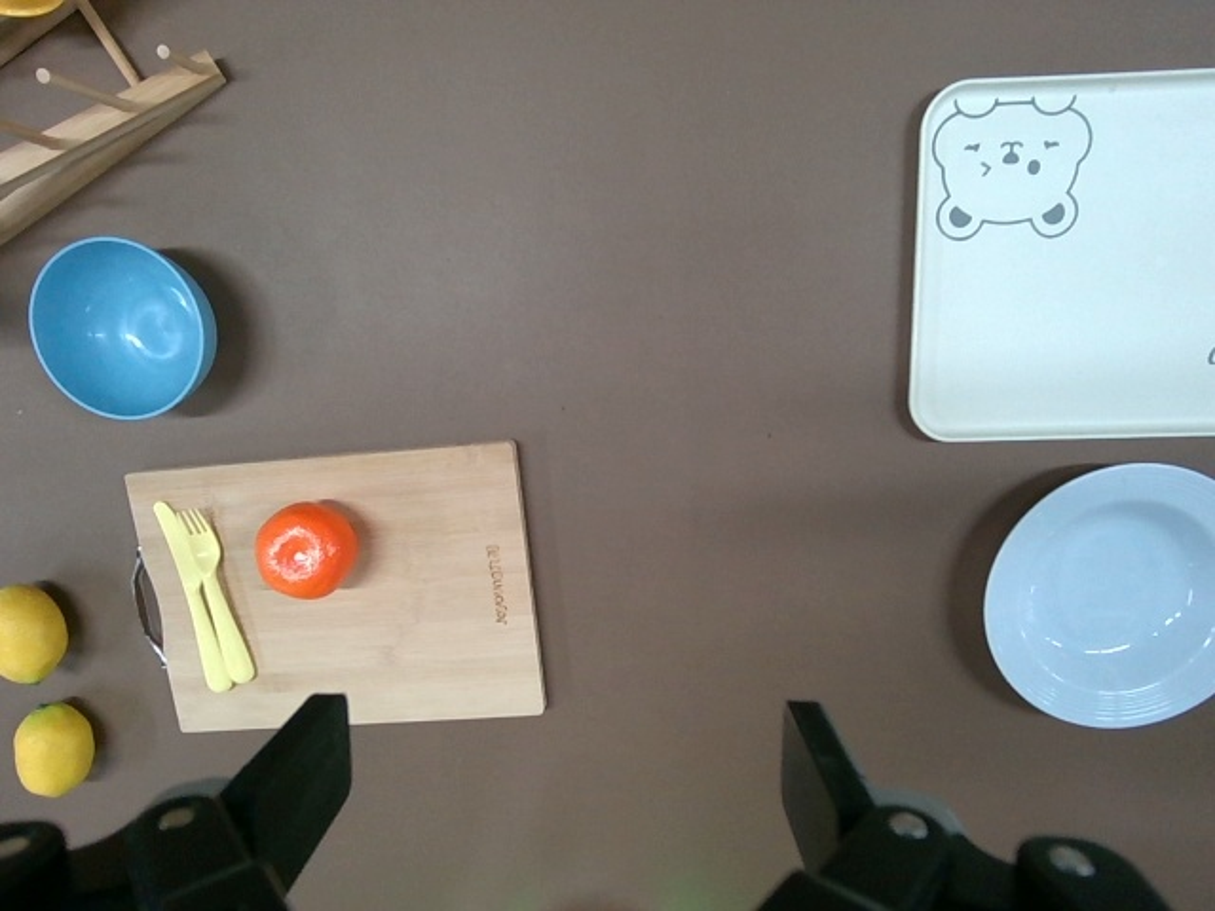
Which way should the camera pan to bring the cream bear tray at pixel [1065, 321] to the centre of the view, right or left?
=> right
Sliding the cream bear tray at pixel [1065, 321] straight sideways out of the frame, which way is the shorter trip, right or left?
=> right
